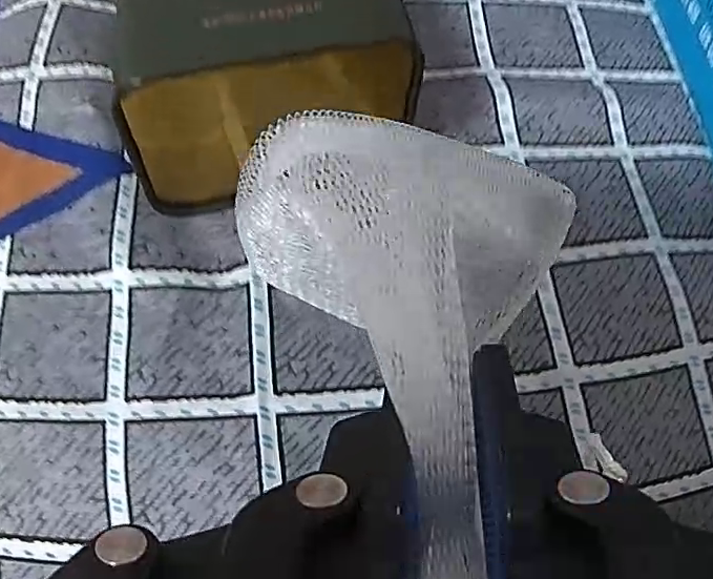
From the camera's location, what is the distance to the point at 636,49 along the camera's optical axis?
0.235 metres

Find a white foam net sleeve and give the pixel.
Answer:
(399, 223)

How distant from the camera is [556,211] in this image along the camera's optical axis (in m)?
0.140

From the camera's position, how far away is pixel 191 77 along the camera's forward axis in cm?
14.3

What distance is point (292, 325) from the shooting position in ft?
0.602

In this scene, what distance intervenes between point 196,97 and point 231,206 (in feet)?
0.169

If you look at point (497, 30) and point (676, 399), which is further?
point (497, 30)

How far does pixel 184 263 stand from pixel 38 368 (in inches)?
2.17

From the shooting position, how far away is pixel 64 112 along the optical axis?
203 mm

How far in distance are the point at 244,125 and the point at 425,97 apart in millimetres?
81

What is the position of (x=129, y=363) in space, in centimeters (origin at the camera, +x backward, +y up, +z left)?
(-17.5, -2.2, 6.4)

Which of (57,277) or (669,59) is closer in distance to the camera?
(57,277)

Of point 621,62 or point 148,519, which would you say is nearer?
point 148,519

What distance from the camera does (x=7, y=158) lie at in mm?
196

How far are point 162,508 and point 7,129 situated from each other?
0.451ft

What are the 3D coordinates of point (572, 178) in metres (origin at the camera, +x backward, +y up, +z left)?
(-0.208, 0.037, -0.073)

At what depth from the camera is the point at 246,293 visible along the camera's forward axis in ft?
0.611

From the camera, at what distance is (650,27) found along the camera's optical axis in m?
0.242
